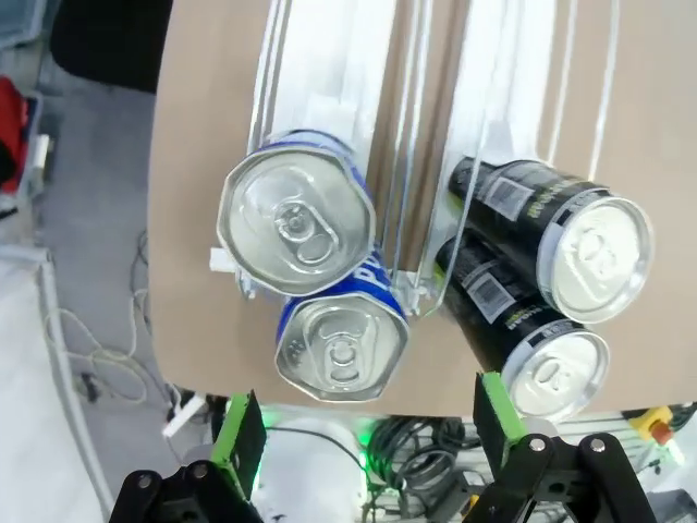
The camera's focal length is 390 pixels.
### Suppose a robot labels objects in order along a horizontal pass, and the straddled can located at (550, 360) gets a later label than the blue Pocari can located at (342, 337). Did it start at the left or right?
Left.

### If the straddled can located at (550, 360) stays put and the blue Pocari can located at (342, 337) is nudged so they touch, which way is the blue Pocari can located at (342, 337) nudged, left or right, as the camera sees it?
Right.

